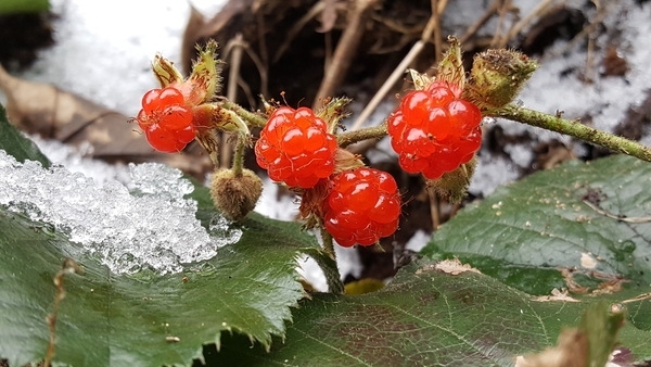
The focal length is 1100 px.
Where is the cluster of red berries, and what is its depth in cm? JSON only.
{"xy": [318, 166], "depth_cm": 13.3}
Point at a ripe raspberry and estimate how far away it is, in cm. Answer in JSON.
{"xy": [434, 130], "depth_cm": 12.9}
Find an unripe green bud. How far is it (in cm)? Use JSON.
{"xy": [498, 78], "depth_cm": 13.0}
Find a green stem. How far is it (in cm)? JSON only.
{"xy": [361, 135], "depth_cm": 14.1}
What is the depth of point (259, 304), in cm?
12.9
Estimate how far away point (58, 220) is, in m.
0.139
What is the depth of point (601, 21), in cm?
21.2
